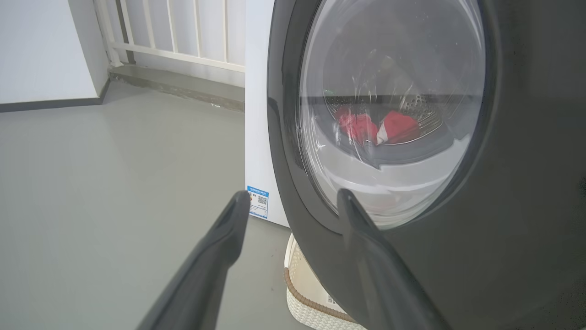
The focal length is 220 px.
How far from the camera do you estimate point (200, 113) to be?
133.8 centimetres

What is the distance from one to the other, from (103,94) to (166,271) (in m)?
1.44

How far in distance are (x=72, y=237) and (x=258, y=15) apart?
76.5 centimetres

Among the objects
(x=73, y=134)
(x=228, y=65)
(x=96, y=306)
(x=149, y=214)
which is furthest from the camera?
(x=228, y=65)

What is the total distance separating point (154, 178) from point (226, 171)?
0.28 meters

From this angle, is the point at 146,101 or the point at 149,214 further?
the point at 146,101

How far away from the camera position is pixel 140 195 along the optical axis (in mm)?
779

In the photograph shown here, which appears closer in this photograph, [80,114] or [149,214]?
[149,214]

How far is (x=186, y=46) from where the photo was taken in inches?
52.50

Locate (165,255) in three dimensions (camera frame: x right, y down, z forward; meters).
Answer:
(-0.346, 0.209, 0.612)

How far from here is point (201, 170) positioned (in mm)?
928

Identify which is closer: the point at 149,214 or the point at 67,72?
the point at 149,214

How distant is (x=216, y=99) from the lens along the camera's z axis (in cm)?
134.5

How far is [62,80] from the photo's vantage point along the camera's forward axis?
119.0cm

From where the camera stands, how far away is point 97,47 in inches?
52.06

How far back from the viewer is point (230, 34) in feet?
3.95

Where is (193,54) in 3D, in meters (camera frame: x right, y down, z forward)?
(-0.605, -0.766, 1.352)

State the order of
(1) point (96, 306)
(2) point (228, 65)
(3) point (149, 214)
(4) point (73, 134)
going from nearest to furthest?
(1) point (96, 306) → (3) point (149, 214) → (4) point (73, 134) → (2) point (228, 65)

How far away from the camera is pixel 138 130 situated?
114.1 cm

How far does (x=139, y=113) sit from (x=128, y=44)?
0.56m

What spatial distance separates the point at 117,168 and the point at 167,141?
26.2 cm

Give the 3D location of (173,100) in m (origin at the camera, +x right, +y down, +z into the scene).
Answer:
(-0.782, -0.523, 1.465)

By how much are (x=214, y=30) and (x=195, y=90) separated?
354 millimetres
